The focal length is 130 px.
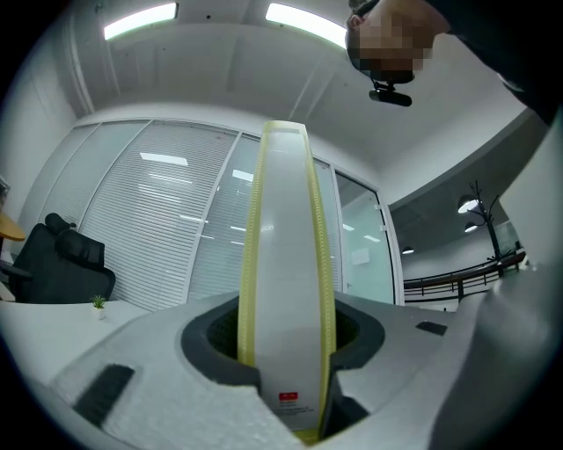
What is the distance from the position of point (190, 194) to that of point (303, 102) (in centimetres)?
216.2

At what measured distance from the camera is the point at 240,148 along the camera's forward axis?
113.1cm

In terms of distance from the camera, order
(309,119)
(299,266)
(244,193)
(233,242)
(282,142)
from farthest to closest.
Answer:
(309,119) → (244,193) → (233,242) → (282,142) → (299,266)

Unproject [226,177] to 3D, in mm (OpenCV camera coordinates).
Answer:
(-430, -359, 962)

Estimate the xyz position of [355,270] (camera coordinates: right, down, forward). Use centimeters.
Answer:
(72.0, 45.2, 115.0)

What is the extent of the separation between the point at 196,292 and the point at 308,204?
84.9 cm

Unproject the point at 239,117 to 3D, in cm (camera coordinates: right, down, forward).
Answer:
(-51.1, -130.6, 132.4)

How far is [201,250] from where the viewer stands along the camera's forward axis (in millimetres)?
726

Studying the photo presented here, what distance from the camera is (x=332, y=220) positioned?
118.8 cm

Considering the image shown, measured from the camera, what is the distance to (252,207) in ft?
0.260

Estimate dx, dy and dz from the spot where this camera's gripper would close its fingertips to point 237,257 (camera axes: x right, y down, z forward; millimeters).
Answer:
(-286, 156, 682)

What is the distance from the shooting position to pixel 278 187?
87mm

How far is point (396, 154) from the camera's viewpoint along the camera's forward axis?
5.451 ft

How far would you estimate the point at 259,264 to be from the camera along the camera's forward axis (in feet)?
0.213

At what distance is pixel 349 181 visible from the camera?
5.360ft

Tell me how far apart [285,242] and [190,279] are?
835 mm

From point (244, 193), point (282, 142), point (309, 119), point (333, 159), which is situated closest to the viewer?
point (282, 142)

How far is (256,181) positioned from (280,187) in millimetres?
18

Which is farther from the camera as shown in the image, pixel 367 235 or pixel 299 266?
pixel 367 235

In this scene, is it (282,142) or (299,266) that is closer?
(299,266)

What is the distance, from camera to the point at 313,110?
177.2 cm

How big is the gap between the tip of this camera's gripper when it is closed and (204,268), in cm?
77.7

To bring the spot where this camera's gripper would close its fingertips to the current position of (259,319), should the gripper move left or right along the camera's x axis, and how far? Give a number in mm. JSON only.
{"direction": "left", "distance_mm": 19}

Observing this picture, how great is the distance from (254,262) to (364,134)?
3.044m

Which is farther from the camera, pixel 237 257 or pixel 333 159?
pixel 333 159

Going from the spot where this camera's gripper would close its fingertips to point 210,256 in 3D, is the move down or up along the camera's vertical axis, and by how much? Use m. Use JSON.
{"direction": "down", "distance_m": 0.144}

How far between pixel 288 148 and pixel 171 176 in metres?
1.132
